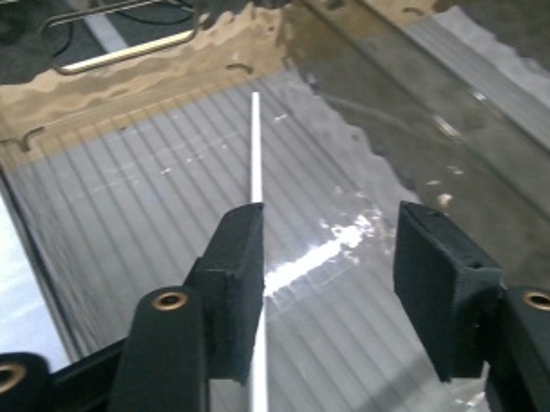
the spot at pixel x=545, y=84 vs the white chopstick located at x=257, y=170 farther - the spot at pixel x=545, y=84
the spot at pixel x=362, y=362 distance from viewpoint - 17.7 cm
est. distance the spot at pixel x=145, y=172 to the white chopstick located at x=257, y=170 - 6.3 cm
